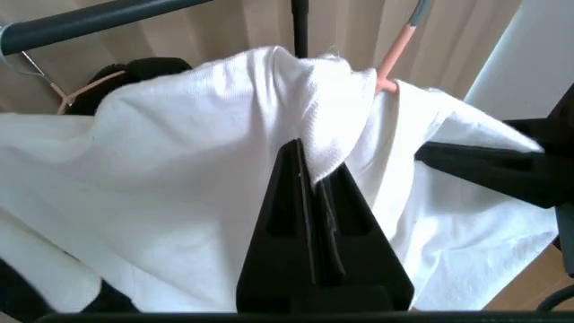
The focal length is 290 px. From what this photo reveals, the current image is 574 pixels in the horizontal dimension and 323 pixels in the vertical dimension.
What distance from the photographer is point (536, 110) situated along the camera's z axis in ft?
3.384
